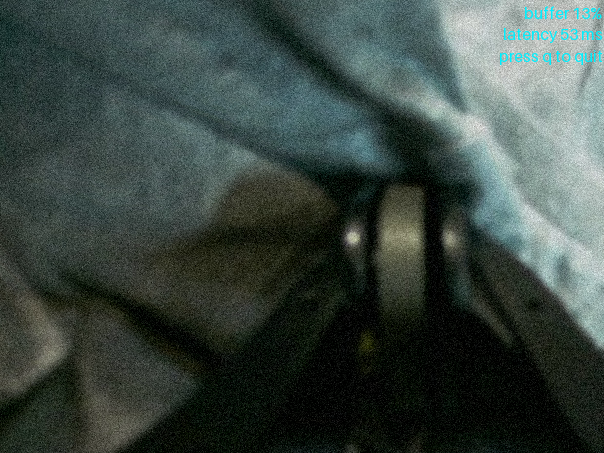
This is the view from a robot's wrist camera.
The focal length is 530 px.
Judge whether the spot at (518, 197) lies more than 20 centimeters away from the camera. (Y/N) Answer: N.
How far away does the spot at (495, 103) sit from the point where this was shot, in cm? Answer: 10.1 centimeters.
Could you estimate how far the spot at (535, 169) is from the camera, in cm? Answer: 10.2 centimeters.
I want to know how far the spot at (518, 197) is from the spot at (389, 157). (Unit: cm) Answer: 2.7 centimeters.
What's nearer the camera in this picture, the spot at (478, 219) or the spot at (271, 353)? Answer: The spot at (271, 353).
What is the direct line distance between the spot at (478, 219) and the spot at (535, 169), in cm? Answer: 1.6 centimeters.
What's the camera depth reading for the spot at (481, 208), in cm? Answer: 10.0 centimeters.
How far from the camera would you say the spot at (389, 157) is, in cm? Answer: 10.4 centimeters.
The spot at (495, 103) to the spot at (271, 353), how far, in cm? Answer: 6.4 centimeters.
